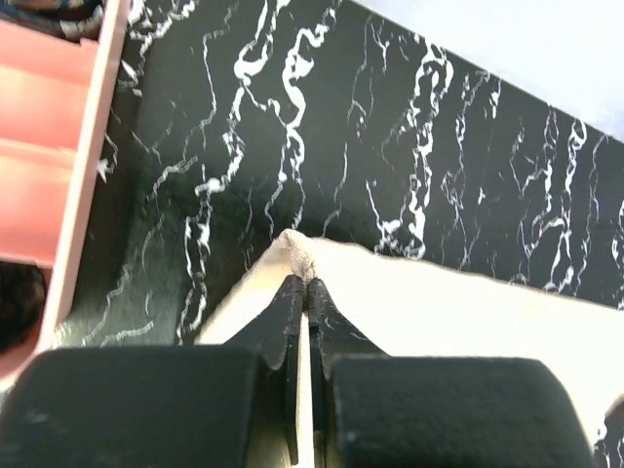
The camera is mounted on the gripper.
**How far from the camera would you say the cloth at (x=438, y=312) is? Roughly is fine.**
approx. 36 centimeters

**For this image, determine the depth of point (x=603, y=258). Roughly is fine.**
approx. 46 centimeters

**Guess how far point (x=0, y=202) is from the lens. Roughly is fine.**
approx. 24 centimeters

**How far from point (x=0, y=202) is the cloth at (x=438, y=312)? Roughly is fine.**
approx. 35 centimeters

